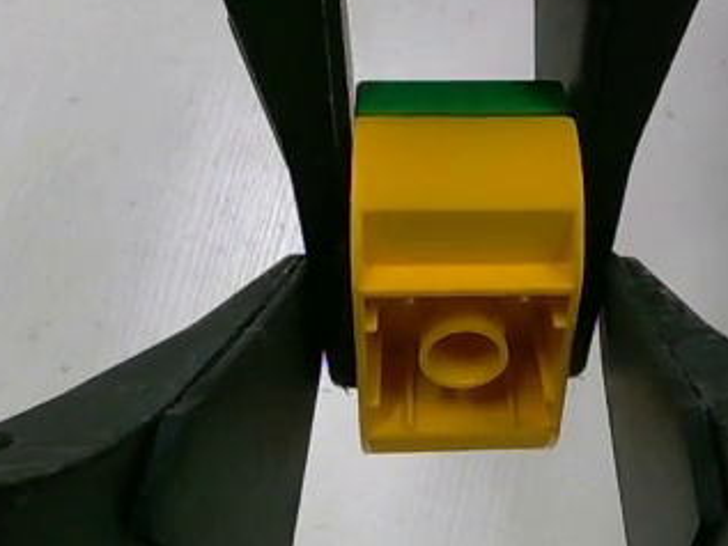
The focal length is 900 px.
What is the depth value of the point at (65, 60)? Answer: 439 mm
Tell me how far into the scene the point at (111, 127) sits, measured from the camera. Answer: 428 mm
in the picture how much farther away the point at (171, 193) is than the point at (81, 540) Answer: 348 mm
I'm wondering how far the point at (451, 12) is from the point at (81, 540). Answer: 403 mm
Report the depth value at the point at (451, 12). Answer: 438 mm
